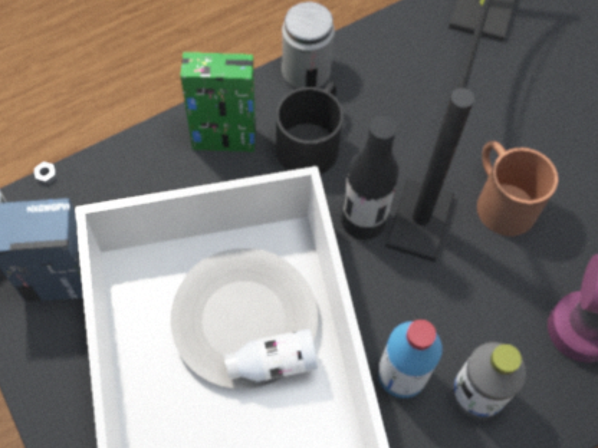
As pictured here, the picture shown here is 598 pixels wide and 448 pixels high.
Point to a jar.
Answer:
(306, 45)

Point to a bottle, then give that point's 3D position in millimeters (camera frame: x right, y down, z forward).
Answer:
(371,183), at (86, -49, 995)

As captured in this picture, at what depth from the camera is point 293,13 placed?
1.15 metres

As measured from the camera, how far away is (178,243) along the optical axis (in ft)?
3.65

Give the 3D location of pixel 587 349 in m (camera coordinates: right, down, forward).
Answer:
(0.345, 0.151, 1.031)

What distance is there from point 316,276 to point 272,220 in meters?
0.10

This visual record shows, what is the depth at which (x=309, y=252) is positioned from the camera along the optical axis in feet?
3.65

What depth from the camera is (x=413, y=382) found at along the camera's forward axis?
0.97 meters

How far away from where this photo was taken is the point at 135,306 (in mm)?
1071

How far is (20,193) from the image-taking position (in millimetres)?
1144

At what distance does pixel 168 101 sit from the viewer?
76.53 inches

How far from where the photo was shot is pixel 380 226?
1102mm

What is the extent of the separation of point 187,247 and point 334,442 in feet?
1.04

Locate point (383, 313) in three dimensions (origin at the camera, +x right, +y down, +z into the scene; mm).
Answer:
(107, 115, 1081)

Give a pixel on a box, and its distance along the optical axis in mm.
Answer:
(38, 249), 937 mm

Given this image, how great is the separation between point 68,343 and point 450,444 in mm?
487
